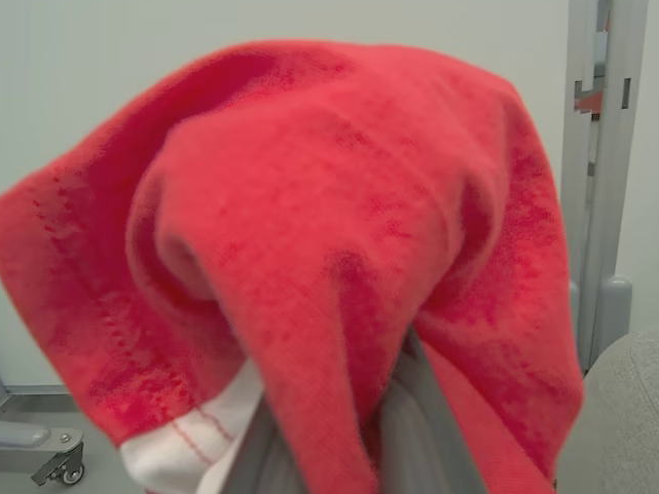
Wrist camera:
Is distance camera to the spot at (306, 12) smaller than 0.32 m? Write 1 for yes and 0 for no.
0
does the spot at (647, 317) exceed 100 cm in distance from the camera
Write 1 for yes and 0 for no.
0
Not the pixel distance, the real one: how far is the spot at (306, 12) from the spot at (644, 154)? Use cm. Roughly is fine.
42 cm
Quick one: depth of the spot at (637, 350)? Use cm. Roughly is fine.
39 cm
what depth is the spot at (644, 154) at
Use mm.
572 mm
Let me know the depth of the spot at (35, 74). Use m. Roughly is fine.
0.63 m
